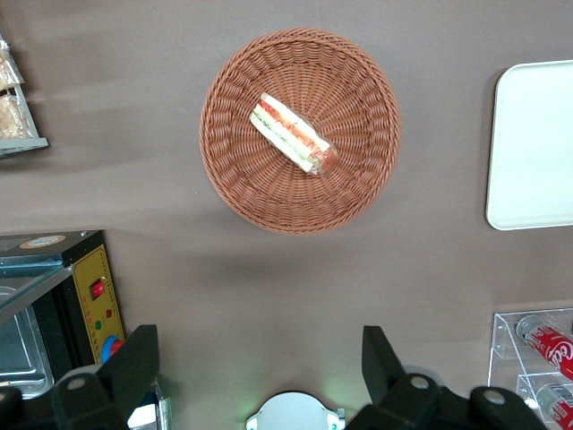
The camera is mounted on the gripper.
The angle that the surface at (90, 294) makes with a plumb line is 2°.
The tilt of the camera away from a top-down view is 15°.
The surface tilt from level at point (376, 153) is 56°.
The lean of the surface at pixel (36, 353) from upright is 79°.
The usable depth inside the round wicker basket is 4.5 cm.
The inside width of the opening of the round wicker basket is 27.3 cm.
